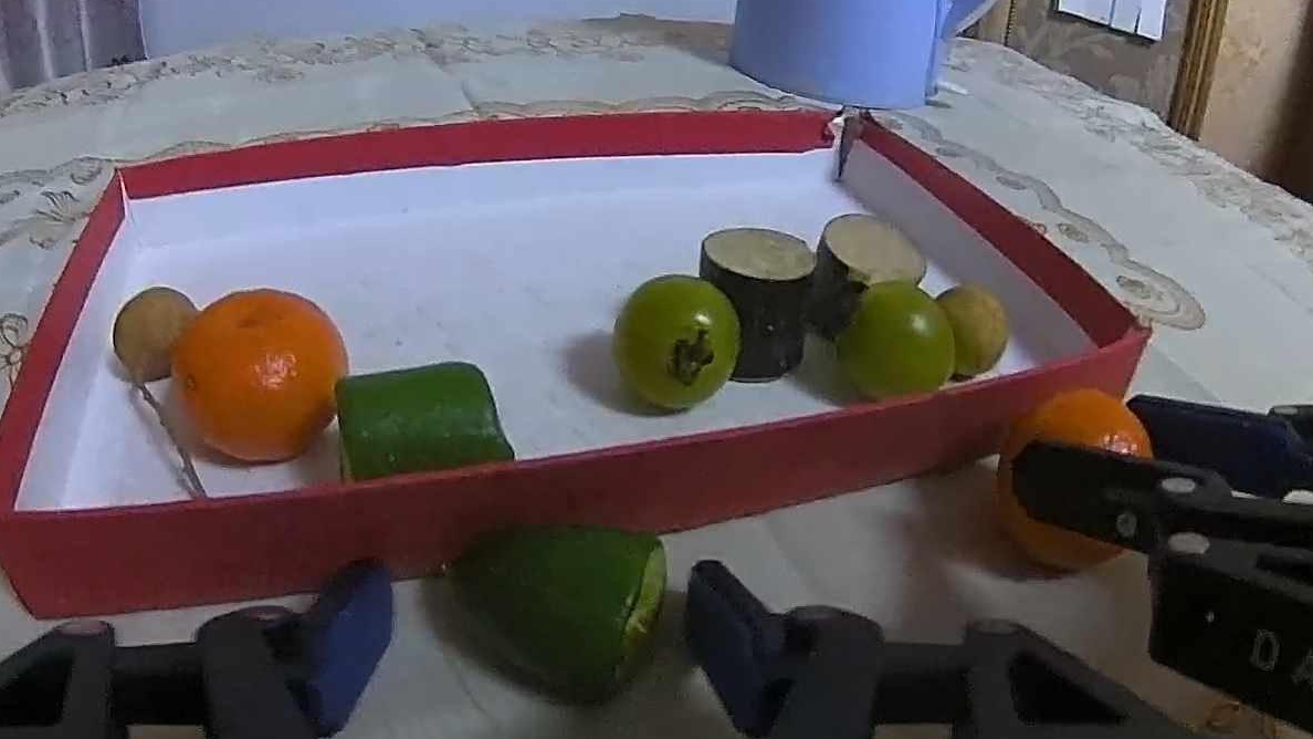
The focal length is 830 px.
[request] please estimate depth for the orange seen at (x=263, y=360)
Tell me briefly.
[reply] It's about 18.4 centimeters away.
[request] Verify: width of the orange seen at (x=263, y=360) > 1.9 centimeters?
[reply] Yes
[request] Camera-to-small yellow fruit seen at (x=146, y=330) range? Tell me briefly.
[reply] I'd say 21.3 centimeters.
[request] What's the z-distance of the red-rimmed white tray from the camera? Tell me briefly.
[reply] 29.5 centimeters.
